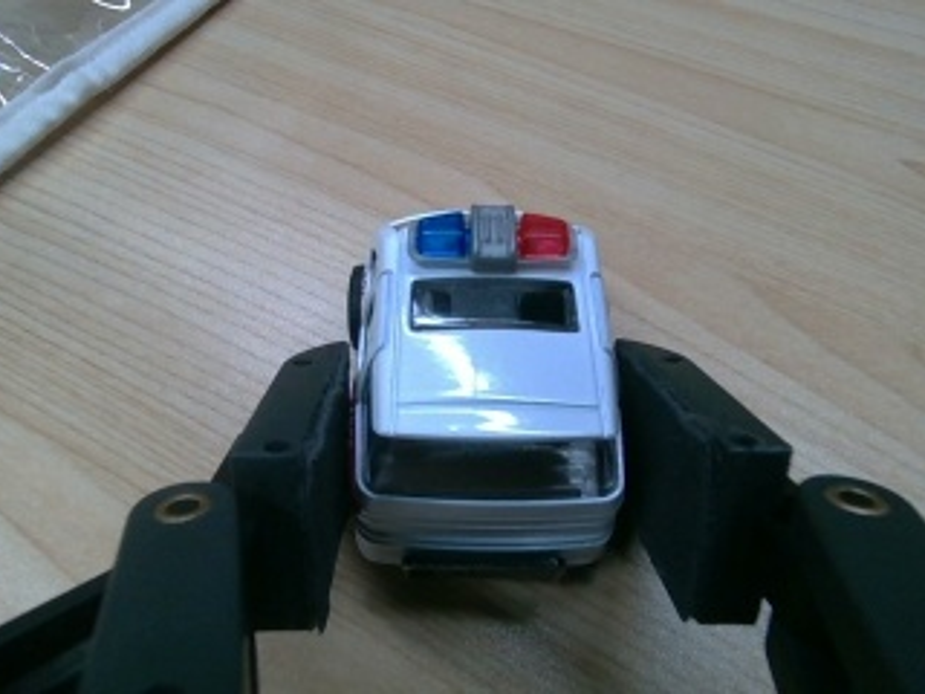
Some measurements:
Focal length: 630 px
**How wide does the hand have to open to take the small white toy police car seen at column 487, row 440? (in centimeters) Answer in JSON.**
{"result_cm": 3.4}

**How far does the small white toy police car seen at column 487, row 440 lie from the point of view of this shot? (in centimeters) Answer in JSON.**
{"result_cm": 7.5}

